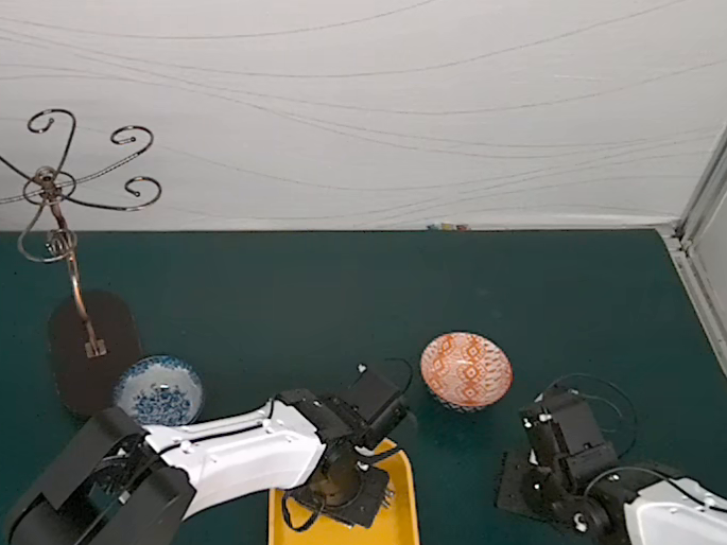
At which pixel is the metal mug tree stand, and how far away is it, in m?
(52, 190), 0.839 m
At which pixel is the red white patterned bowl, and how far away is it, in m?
(466, 369), 1.058 m
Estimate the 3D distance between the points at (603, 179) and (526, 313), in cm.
25.5
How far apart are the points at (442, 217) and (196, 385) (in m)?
0.517
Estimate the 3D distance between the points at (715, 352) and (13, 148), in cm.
98.0
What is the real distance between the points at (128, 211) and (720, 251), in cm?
93.2
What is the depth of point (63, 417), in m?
1.036
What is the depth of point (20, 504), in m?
0.534
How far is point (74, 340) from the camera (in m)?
1.069
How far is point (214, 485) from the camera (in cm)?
55.1
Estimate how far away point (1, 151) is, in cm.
86.3
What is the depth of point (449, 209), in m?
1.258
